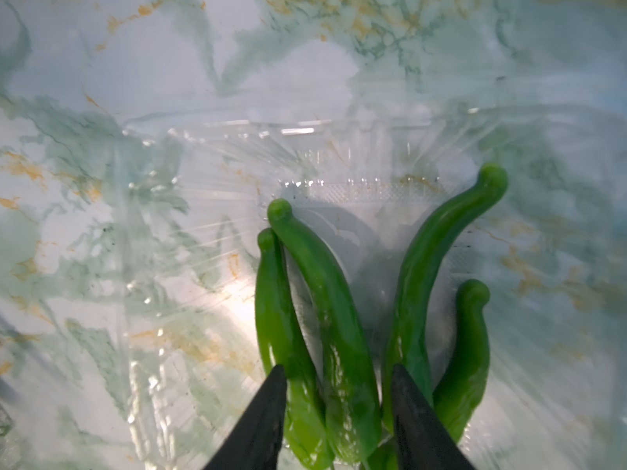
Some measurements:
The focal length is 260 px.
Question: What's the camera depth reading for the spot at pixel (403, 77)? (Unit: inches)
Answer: 4.3 in from the camera.

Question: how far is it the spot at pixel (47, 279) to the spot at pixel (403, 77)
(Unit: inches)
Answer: Looks like 8.2 in.

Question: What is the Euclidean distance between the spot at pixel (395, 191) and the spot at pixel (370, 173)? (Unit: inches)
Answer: About 0.5 in, straight-line.

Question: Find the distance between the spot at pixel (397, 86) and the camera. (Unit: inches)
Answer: The depth is 4.3 in.

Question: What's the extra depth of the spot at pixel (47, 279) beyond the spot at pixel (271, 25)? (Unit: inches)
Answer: Approximately 1.6 in.

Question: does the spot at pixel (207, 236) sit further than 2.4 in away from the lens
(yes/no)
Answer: Yes.

